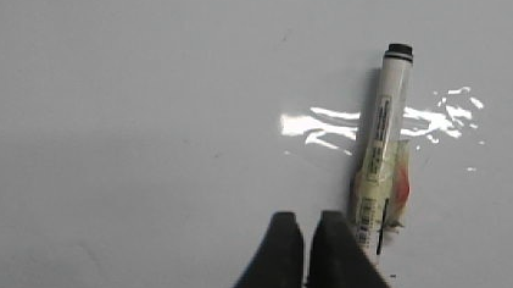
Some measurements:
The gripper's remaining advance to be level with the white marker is 0.16 m.
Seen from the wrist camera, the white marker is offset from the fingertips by 0.04 m right.
